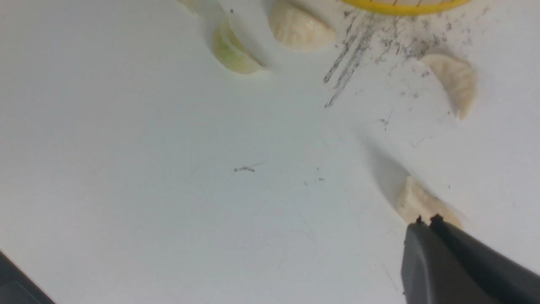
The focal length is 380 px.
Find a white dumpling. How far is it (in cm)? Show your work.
Pixel: (301, 32)
Edge pixels: (269, 14), (325, 45)
Size in the image = √((325 − 269)² + (45 − 14)²) = 64 px
Actual size ≈ 5.3 cm
Depth = focal length × actual size / size in the image = 380 × 5.3 / 64 = 31.5 cm
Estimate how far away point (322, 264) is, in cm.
30.8
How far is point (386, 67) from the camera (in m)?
0.324
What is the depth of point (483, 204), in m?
0.310
